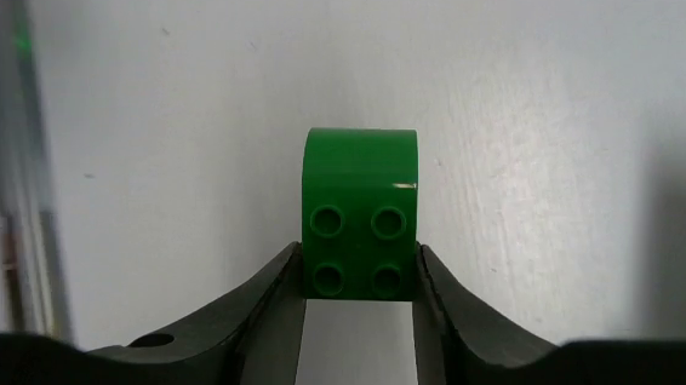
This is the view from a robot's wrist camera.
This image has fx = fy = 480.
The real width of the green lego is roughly 3 cm.
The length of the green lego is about 5 cm.
